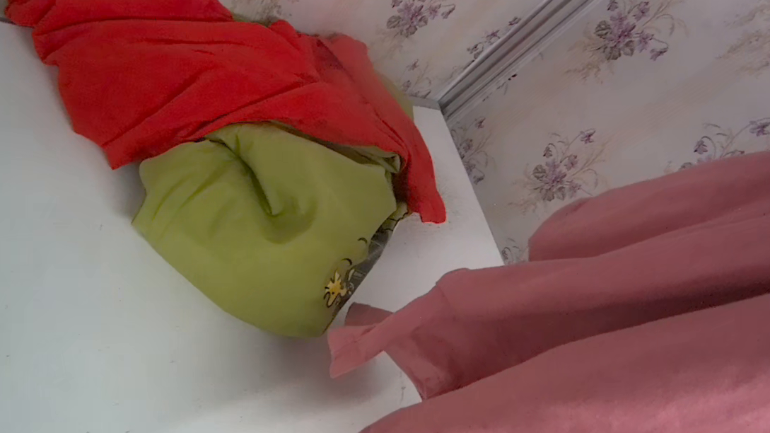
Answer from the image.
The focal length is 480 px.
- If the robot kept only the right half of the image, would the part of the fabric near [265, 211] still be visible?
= no
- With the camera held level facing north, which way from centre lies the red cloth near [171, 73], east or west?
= west
